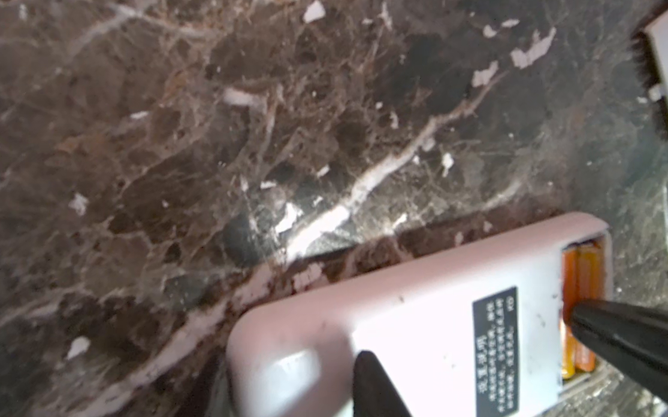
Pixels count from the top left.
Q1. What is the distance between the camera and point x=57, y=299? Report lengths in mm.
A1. 87 mm

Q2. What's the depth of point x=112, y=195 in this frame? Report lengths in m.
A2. 0.088 m

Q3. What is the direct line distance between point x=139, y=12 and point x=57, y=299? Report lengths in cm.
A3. 6.3 cm

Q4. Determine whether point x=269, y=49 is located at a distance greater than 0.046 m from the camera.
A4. yes

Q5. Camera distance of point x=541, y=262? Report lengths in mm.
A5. 129 mm

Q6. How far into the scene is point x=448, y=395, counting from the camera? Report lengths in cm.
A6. 12.1 cm

